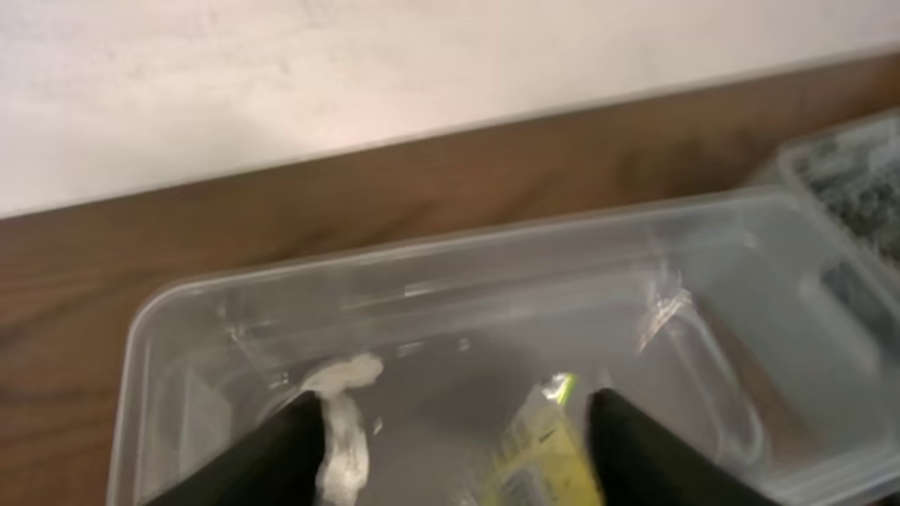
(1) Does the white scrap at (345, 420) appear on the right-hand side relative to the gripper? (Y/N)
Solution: N.
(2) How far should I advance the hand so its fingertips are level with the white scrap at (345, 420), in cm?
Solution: That'd be 10.9 centimetres.
